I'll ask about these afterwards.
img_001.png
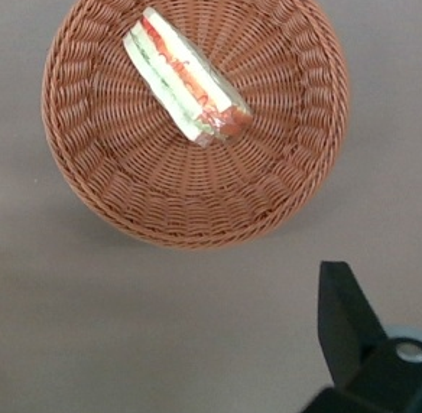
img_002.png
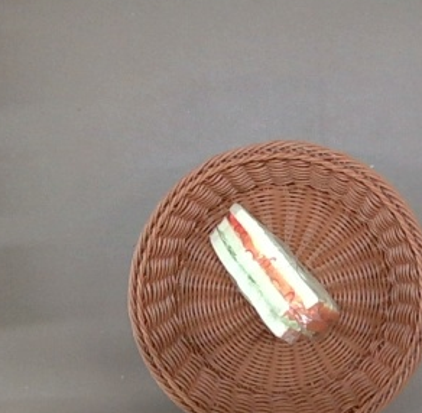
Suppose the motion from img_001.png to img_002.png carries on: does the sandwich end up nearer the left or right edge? Right
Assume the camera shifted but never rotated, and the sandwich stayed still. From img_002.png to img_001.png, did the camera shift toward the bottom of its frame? Yes
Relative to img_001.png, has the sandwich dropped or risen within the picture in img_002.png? Dropped
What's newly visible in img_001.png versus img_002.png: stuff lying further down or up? Down
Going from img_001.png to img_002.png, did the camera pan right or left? Left
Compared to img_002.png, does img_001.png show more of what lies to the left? No
